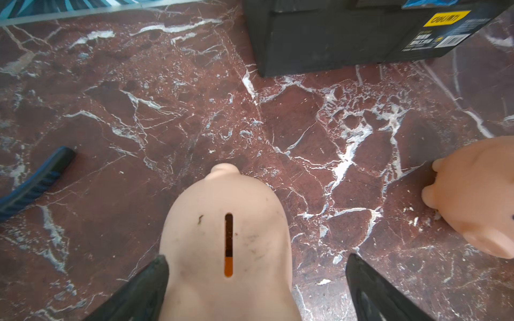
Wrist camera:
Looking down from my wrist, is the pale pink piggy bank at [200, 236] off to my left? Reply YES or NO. YES
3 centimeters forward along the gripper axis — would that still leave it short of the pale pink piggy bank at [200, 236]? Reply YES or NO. NO
